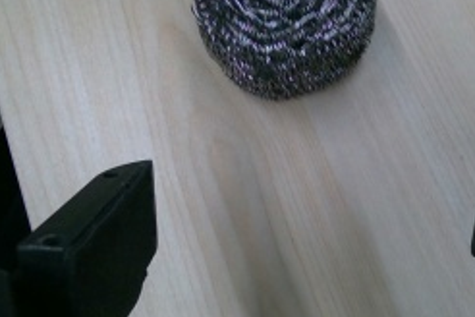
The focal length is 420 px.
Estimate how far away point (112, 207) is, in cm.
7.6
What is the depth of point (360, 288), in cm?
14.0
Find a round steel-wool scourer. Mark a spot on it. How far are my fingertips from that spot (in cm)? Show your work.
Where the fingertips would meet: pixel (306, 184), depth ≈ 11.2 cm
Round steel-wool scourer: pixel (284, 8), depth ≈ 12.0 cm
Ahead = object depth - fingertip depth = 12.0 - 11.2 = 0.8 cm
Right of the fingertips ≈ -0.5 cm
Down from the fingertips ≈ -5.0 cm
Straight-line distance = √(ahead² + right² + down²) = √(0.8² + (-0.5)² + (-5.0)²) = 5.1 cm
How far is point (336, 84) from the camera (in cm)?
15.6
